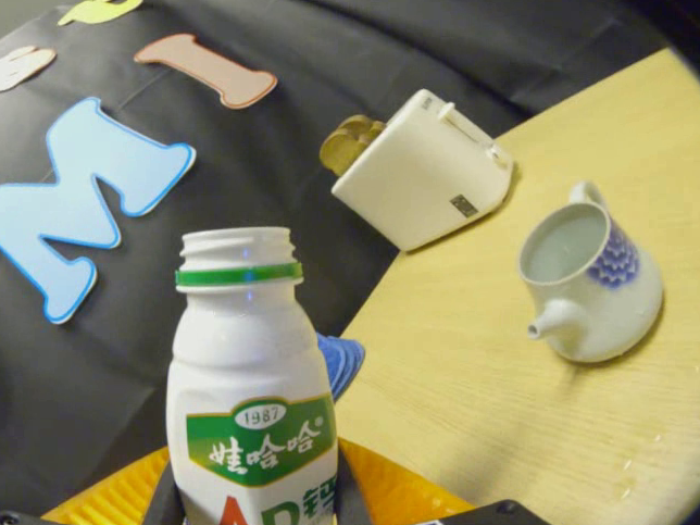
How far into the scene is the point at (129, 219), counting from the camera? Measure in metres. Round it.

0.47 metres

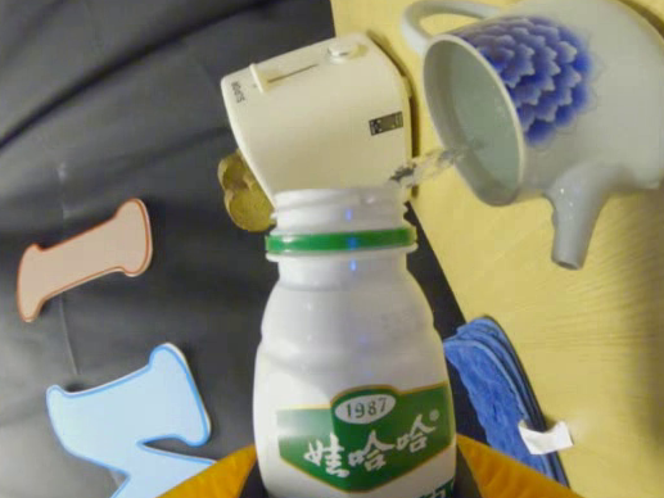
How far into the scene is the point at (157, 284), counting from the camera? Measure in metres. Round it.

0.60 metres

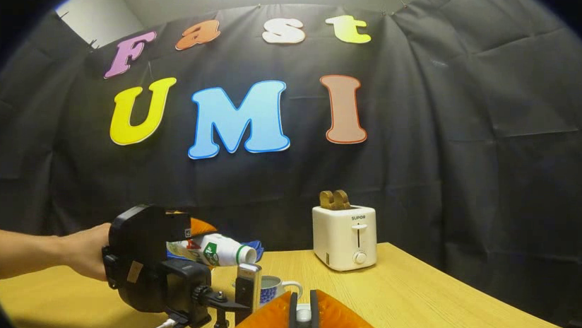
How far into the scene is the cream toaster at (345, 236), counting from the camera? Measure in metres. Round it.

0.46 metres

